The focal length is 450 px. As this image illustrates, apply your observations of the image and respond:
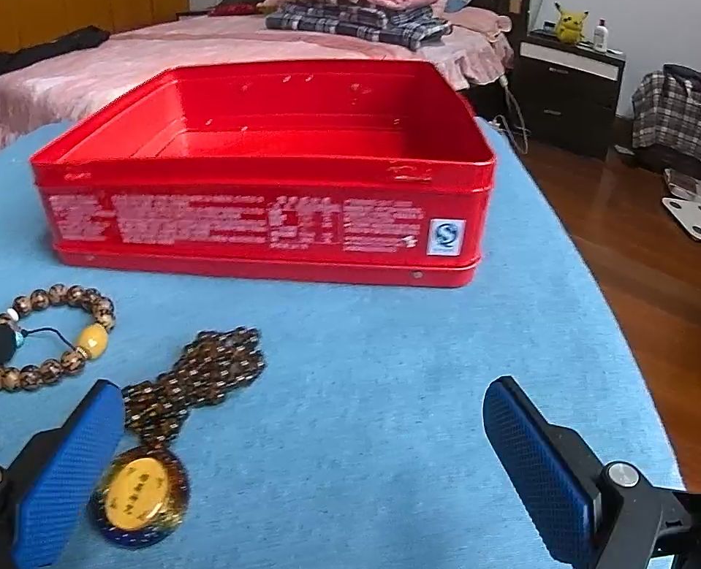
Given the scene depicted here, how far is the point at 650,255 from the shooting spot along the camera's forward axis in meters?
1.17

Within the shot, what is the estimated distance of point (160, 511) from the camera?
12.0 cm

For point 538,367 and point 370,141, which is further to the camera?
point 370,141

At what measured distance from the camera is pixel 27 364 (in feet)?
0.54

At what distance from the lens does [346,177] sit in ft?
0.61

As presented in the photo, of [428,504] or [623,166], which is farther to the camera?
[623,166]

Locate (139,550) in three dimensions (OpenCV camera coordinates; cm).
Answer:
(-6.4, 8.6, 11.3)

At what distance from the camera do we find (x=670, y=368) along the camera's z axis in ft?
2.71

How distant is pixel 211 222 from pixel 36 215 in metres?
0.18

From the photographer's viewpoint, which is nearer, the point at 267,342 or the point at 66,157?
the point at 267,342

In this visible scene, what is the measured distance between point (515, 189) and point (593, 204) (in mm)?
1330

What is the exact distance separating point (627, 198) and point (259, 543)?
1766mm

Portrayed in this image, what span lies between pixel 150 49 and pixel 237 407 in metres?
1.40

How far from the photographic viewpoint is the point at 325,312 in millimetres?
206

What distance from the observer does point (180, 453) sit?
0.472ft

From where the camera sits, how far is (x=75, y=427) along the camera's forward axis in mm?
79

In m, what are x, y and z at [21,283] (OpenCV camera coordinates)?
(-0.191, 0.002, 0.211)

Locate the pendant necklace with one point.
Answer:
(186,391)
